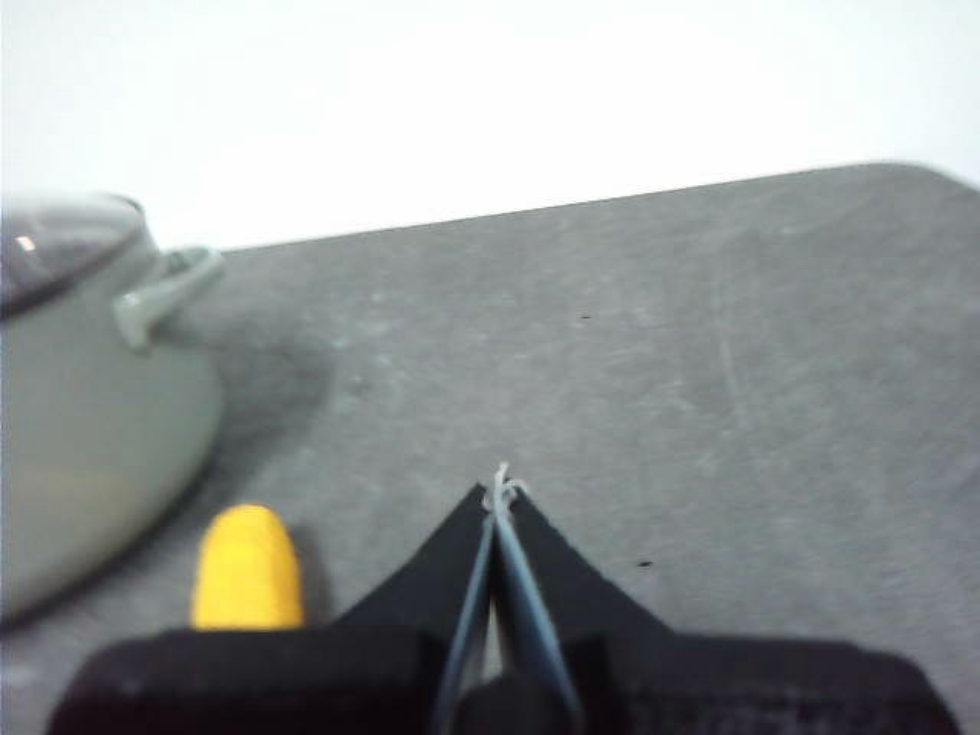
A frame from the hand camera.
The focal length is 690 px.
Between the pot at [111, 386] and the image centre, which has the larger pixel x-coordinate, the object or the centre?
the centre

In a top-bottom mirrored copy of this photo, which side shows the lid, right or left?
left

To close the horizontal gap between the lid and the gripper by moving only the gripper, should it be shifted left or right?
left

